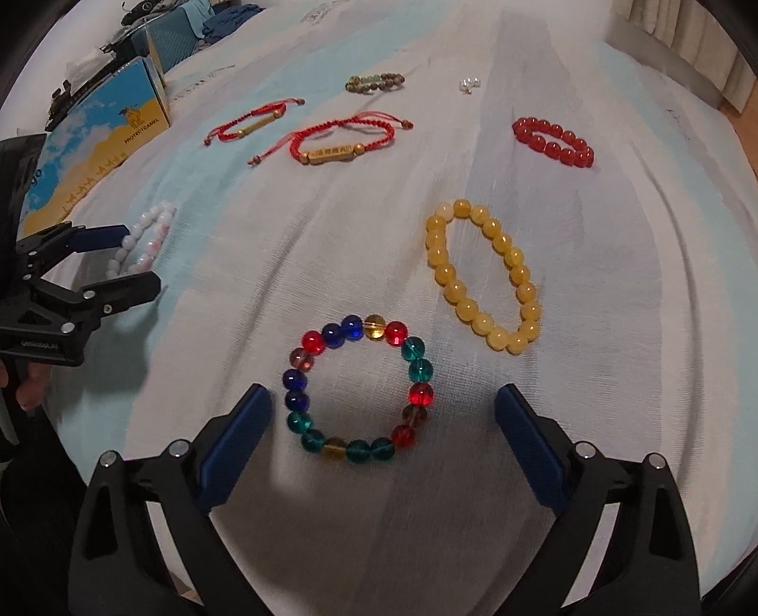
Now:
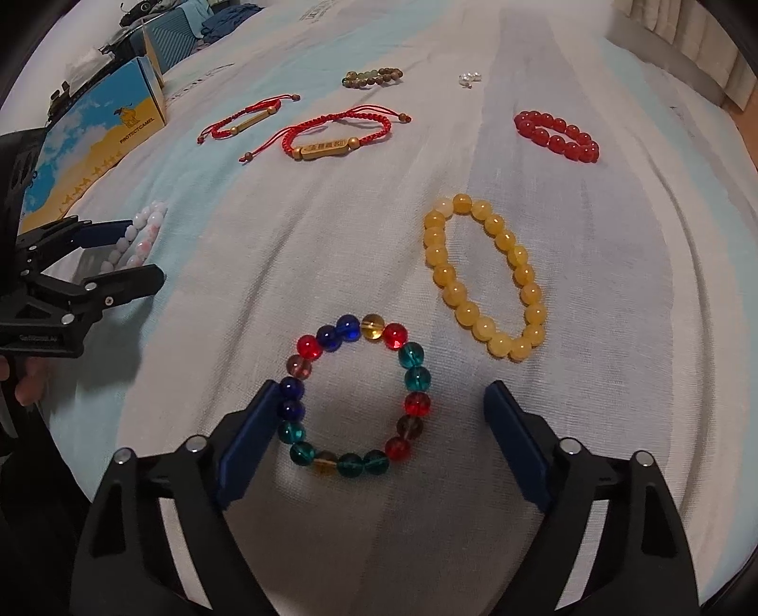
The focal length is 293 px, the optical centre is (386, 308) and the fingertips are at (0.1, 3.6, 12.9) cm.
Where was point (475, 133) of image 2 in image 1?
[474, 139]
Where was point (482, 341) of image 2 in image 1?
[481, 335]
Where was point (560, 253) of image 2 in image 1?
[554, 254]
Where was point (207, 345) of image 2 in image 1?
[218, 342]
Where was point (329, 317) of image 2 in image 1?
[336, 313]
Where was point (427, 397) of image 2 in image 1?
[430, 387]
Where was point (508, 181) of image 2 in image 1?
[505, 186]
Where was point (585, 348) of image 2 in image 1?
[578, 343]
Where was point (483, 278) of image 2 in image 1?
[481, 277]
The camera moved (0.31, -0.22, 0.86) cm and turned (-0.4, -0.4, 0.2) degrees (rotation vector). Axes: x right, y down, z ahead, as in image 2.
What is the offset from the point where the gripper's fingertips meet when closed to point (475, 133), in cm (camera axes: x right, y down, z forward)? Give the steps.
Same point in image 1: (474, 139)
Lens distortion: too large to triangulate
Depth by eye ≈ 17.2 cm
Right of the camera ≈ 6.3 cm
Down from the camera ≈ -12.3 cm
Offset = (right, down, depth) - fingertips = (6.3, -12.3, 17.2) - (0.1, 3.6, 12.9) = (6.2, -15.9, 4.3) cm
Would closing now pinch that exact spot? no
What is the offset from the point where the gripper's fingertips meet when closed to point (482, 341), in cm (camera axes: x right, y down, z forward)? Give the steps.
Same point in image 1: (481, 335)
Lens distortion: small
Without the rotation = (481, 335) rotated by (0.4, 0.4, -0.2) degrees = (483, 333)
Shift in y = 333 - 341 = -8 px, too small to triangulate
Depth by eye ≈ 11.4 cm
Right of the camera ≈ 3.9 cm
Down from the camera ≈ 1.4 cm
Offset = (right, down, depth) - fingertips = (3.9, 1.4, 11.4) - (0.1, 3.6, 12.9) = (3.8, -2.2, -1.5) cm
Would closing now pinch that exact spot? no
